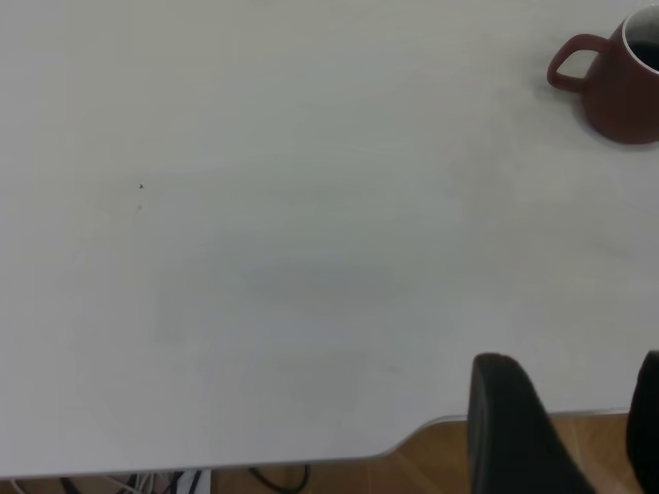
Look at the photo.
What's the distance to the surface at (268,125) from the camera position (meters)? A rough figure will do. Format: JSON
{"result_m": 0.58}
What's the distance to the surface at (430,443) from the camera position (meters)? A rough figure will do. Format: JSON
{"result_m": 1.19}
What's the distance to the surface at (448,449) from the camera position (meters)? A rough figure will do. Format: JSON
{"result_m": 1.19}
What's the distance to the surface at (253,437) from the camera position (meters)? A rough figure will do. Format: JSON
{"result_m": 0.46}
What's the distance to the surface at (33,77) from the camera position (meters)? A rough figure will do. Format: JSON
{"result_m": 0.60}
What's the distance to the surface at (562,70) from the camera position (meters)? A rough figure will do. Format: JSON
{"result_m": 0.60}
